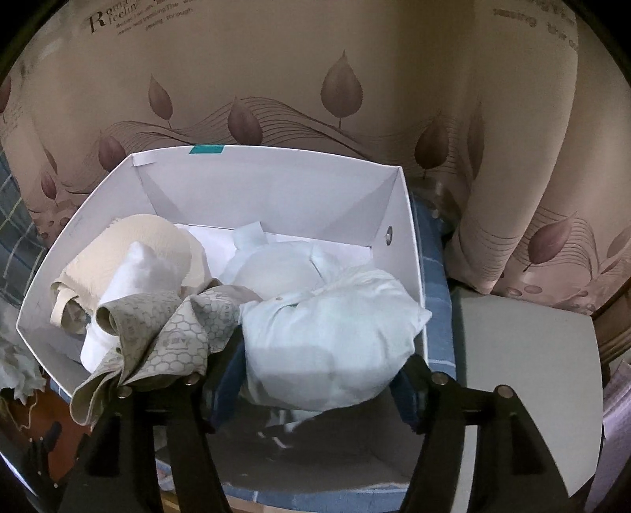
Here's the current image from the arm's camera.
<question>Guess how far the spot at pixel (438,133) is from the lens.</question>
<answer>The estimated depth of the spot at pixel (438,133) from the camera is 28.0 cm.</answer>
<question>The spot at pixel (379,149) from the spot at pixel (438,133), distance?</question>
<answer>The distance of the spot at pixel (379,149) from the spot at pixel (438,133) is about 9.4 cm.</answer>
<question>From the camera, how far is the spot at pixel (307,218)?</question>
<answer>In camera coordinates, the spot at pixel (307,218) has a depth of 25.7 cm.</answer>
<question>Find the depth of the spot at pixel (514,337).</question>
<answer>In camera coordinates, the spot at pixel (514,337) has a depth of 25.7 cm.</answer>
<question>I'd like the distance from the camera to the spot at pixel (379,149).</question>
<answer>In this image, the depth of the spot at pixel (379,149) is roughly 31.9 cm.</answer>
<question>Checking: how far is the spot at pixel (346,150) from my camera right now?</question>
<answer>The picture puts the spot at pixel (346,150) at a depth of 33.1 cm.</answer>
<question>How far back from the lens is the spot at pixel (357,215)?</question>
<answer>The spot at pixel (357,215) is at a depth of 24.4 cm.</answer>
<question>If I'm looking through this camera, how far away is the spot at pixel (275,216)?</question>
<answer>The spot at pixel (275,216) lies at roughly 26.0 cm from the camera.</answer>
